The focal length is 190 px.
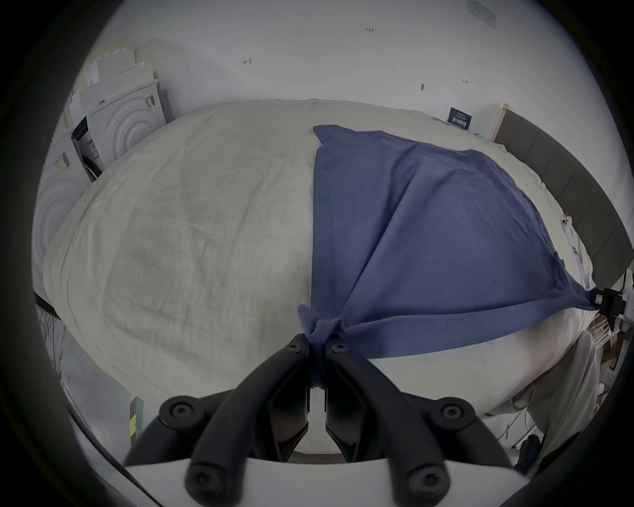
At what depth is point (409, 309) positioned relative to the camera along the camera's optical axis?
15.3cm

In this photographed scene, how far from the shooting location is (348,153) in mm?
288

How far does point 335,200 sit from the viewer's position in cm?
22.2

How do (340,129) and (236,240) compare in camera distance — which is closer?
(236,240)

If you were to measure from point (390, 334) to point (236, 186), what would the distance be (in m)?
0.262

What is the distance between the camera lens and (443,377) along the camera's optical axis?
122 mm

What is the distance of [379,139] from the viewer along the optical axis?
0.342 metres

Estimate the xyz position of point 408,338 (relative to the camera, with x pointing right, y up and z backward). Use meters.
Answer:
(0.076, -0.071, -0.135)

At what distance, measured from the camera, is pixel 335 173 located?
0.833ft

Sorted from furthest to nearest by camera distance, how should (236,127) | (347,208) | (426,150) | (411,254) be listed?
1. (236,127)
2. (426,150)
3. (347,208)
4. (411,254)

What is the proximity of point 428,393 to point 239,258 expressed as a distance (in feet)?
0.717

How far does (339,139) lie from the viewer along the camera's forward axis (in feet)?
1.075

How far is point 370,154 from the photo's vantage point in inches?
11.47

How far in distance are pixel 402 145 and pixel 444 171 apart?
0.106 metres

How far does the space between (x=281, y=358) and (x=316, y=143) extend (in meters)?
0.365

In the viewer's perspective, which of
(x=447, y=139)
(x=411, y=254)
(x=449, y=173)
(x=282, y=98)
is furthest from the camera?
(x=282, y=98)

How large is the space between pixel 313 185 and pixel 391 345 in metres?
0.209

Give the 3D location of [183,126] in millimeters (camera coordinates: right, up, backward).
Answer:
(-546, 523, -515)

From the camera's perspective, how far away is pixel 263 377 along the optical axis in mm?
64

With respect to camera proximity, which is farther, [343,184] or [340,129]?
[340,129]

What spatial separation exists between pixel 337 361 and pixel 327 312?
0.071 m

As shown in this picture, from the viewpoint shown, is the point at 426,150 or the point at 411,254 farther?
the point at 426,150

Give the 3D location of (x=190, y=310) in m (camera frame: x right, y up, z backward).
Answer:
(-0.117, -0.052, -0.142)
